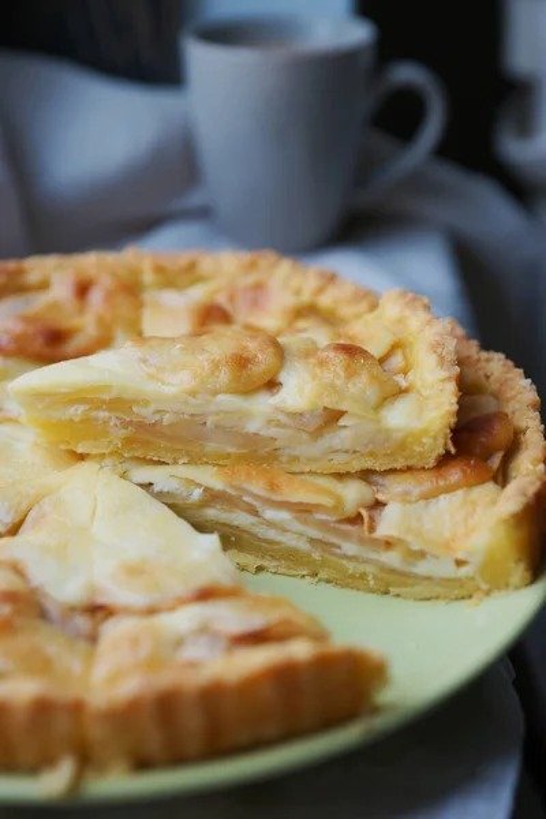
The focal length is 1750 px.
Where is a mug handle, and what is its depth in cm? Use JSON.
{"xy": [423, 131], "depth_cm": 76.4}
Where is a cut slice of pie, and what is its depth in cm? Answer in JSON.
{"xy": [261, 395], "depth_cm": 54.0}
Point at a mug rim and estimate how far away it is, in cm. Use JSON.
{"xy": [280, 21], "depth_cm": 76.1}
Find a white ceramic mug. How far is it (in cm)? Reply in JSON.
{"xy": [296, 123], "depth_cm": 70.6}
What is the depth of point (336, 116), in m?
0.71
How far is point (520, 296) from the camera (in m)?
0.78
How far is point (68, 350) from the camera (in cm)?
58.3
